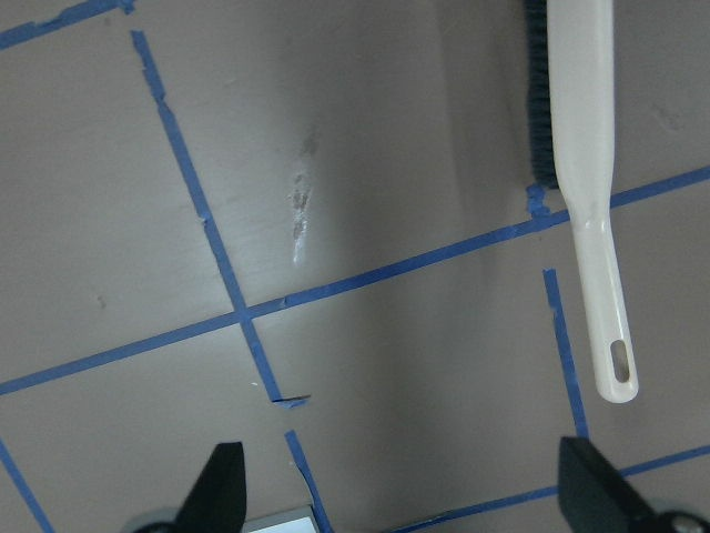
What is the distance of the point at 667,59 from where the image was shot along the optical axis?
36.0 cm

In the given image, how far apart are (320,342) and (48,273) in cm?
21.7

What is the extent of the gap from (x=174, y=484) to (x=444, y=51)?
41.8cm

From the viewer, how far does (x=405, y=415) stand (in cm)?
43.8

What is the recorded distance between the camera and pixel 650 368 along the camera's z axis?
429 millimetres

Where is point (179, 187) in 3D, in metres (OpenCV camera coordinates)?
(-0.132, -0.060, 0.380)

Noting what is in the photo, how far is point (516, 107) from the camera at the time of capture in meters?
0.37

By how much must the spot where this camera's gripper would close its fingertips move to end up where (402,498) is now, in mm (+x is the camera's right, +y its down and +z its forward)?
(27, 149, 303)

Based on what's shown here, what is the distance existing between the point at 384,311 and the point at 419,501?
0.613ft

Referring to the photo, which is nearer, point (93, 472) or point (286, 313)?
point (286, 313)

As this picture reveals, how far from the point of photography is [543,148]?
0.38 meters

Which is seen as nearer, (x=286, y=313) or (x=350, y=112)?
(x=350, y=112)

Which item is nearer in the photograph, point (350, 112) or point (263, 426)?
point (350, 112)

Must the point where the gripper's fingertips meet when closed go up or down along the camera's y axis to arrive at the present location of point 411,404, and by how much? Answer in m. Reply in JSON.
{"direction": "down", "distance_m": 0.058}

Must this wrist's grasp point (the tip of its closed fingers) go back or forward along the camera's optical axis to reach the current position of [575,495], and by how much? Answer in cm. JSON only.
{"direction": "back", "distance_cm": 2.5}

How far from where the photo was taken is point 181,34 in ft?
1.15

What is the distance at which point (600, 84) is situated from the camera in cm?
31.5

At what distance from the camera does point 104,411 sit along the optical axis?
43.3 centimetres

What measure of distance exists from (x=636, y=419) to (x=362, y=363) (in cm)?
24.3

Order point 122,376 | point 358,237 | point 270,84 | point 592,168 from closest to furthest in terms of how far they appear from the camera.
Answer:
1. point 592,168
2. point 270,84
3. point 358,237
4. point 122,376

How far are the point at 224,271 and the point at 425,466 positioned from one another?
243mm

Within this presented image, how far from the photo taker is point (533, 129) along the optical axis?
37.1 cm

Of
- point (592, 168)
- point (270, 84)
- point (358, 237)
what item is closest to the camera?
point (592, 168)

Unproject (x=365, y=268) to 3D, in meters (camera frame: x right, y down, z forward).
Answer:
(0.006, 0.000, 0.400)

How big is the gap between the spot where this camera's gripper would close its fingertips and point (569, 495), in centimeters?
5.0

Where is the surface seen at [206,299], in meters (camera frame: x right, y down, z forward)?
(-0.119, 0.024, 0.405)

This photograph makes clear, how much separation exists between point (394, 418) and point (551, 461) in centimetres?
14.8
